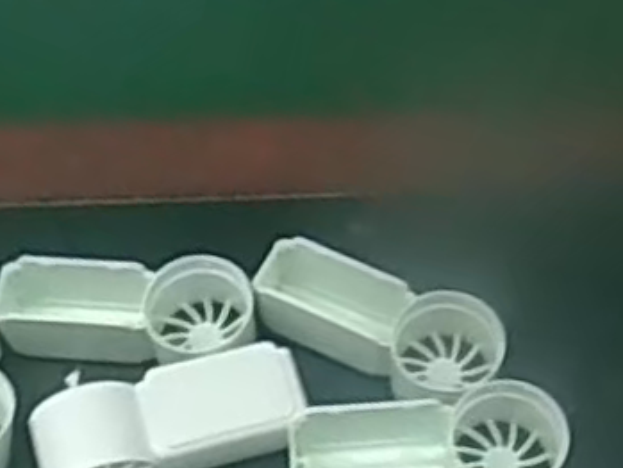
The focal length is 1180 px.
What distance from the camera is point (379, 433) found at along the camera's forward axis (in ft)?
1.40

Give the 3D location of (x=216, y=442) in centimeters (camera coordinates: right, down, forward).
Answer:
(-3.3, 7.2, 40.5)

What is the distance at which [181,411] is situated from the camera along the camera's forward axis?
0.41m

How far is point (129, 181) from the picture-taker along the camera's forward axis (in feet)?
1.67

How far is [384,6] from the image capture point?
27.22 inches

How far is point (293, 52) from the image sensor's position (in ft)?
2.27

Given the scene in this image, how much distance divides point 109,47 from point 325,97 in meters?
0.13

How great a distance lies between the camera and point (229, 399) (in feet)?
1.35

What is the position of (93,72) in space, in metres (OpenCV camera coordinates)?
(-0.120, -0.089, 0.658)

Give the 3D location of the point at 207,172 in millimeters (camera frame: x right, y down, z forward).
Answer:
(-45, -27, 517)

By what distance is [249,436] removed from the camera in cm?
40.6

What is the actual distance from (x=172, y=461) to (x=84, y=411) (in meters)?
0.04

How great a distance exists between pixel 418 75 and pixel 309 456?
33.0 centimetres

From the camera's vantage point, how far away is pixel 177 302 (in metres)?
0.46

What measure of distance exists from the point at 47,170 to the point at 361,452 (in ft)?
0.62

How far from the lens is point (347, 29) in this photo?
0.69 m

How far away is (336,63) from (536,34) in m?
0.12
